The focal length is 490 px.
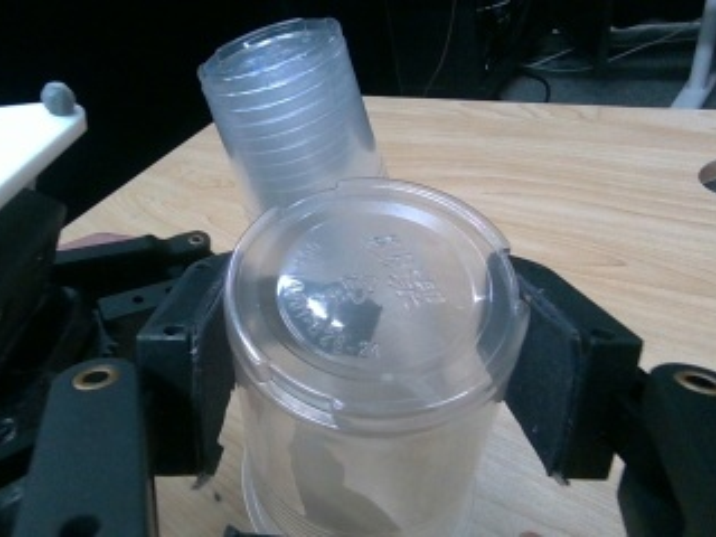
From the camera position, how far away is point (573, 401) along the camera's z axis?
0.075 m

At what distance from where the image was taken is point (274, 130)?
152mm

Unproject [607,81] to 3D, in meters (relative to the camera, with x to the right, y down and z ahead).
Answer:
(0.811, -0.612, 1.661)

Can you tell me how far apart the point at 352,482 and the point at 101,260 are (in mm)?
112

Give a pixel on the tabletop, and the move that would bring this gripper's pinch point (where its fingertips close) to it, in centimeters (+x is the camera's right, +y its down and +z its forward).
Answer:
(623, 224), offset (16.8, -3.4, 21.0)

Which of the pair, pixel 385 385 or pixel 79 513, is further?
pixel 385 385

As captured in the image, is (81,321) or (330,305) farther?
(81,321)

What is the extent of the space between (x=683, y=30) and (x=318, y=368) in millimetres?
2139

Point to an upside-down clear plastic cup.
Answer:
(368,336)

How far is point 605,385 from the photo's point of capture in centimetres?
7.3

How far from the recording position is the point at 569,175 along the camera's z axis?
373 mm

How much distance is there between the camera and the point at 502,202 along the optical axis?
0.368m

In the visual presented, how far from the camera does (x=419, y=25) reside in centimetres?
143.3

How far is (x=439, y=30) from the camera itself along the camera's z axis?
4.686ft

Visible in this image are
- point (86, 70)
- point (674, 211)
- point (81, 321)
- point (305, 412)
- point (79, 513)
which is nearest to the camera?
point (79, 513)

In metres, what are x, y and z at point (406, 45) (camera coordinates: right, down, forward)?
(0.142, -0.672, 1.481)

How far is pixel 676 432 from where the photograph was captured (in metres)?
0.060

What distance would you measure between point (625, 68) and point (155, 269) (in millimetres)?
1926

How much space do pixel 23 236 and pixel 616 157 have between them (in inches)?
15.19
